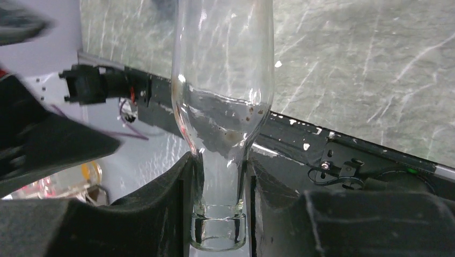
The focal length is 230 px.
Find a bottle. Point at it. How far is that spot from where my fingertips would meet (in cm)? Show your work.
Where the fingertips would meet: at (222, 156), depth ≈ 14.9 cm
Bottle: at (221, 80), depth ≈ 11.1 cm
Forward = object depth - fingertip depth = 11.1 - 14.9 = -3.8 cm
Right of the fingertips ≈ 0.1 cm
Down from the fingertips ≈ -4.1 cm
Straight-line distance = sqrt(forward^2 + right^2 + down^2) = sqrt((-3.8)^2 + 0.1^2 + (-4.1)^2) = 5.6 cm
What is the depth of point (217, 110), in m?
0.112
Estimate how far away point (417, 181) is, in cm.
25.8
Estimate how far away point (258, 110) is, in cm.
11.7
